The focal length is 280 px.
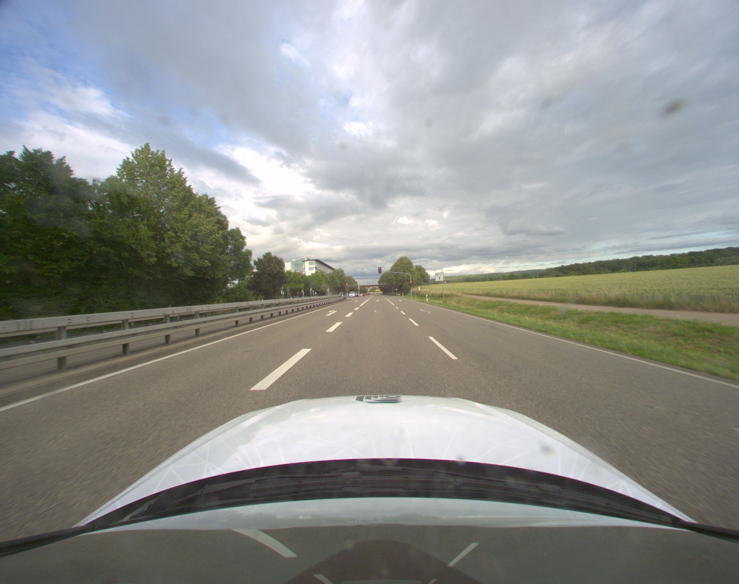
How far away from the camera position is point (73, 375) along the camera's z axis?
4945 millimetres

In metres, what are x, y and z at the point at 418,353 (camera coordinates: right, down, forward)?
(1.07, 1.50, 6.69)

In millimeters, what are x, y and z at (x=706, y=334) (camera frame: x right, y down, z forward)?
(9828, 1282, 8180)

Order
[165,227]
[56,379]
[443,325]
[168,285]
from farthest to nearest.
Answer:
[168,285] → [165,227] → [443,325] → [56,379]

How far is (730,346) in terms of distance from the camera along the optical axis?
7260 millimetres

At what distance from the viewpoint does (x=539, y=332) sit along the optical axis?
30.8ft

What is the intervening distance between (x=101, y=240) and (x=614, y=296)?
105 ft

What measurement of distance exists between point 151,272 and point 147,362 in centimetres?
1875

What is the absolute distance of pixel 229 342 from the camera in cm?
876

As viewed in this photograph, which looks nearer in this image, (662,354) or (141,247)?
(662,354)

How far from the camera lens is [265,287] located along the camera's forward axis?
4531cm

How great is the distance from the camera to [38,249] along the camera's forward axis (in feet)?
50.9

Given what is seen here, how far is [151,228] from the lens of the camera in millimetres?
21260

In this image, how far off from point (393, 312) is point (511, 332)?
10450 mm

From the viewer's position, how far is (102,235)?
52.9 ft

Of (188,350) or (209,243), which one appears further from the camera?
(209,243)

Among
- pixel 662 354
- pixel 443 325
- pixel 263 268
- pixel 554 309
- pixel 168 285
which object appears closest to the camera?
pixel 662 354

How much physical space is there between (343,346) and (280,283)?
1828 inches

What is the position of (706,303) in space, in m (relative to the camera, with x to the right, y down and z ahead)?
(14.36, 0.57, 11.97)

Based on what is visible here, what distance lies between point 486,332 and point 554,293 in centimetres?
1695

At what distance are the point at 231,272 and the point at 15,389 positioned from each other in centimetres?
2906

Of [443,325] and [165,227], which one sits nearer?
[443,325]

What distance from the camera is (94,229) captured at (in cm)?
1567
